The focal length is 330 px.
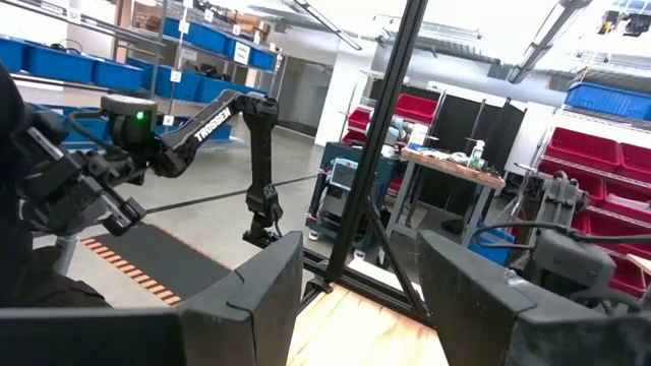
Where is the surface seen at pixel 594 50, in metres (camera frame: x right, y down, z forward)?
(3.162, -1.592, 3.843)

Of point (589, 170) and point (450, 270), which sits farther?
point (589, 170)

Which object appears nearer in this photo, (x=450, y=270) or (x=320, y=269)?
(x=450, y=270)

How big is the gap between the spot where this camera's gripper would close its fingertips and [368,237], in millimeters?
2737

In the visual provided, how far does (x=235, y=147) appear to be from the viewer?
5.217 metres

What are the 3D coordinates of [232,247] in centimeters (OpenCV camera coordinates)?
(-70.1, 46.5, 243.7)

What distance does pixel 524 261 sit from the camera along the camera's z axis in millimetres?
364

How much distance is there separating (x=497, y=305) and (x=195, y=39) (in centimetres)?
378.6

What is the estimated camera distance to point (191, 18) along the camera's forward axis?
3237mm

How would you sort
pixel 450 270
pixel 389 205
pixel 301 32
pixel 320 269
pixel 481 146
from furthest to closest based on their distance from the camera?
pixel 301 32
pixel 389 205
pixel 481 146
pixel 320 269
pixel 450 270

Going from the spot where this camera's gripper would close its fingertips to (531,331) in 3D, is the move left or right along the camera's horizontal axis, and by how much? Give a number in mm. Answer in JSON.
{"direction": "right", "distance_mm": 24}

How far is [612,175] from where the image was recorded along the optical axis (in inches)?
116.15

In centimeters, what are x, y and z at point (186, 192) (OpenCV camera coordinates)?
(-137.0, 7.5, 320.4)

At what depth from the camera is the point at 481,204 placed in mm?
2416

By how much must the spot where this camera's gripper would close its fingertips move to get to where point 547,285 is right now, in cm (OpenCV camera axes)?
(20.7, 8.0, 21.2)

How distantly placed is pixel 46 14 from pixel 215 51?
55.51 inches

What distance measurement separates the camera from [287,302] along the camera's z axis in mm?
80

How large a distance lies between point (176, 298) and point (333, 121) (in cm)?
450.0

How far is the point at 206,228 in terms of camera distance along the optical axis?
2.615 m

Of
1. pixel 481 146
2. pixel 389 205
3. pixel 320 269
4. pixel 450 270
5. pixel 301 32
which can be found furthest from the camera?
pixel 301 32

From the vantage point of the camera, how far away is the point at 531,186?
20.15 inches

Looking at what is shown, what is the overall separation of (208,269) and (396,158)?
1.574 metres

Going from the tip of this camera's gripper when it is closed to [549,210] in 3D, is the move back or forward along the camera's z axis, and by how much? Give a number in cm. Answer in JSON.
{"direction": "forward", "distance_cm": 34.9}

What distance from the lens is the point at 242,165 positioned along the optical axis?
15.298 feet

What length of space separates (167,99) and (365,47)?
3.465 meters

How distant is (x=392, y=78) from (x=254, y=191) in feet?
1.415

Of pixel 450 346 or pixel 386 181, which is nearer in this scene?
pixel 450 346
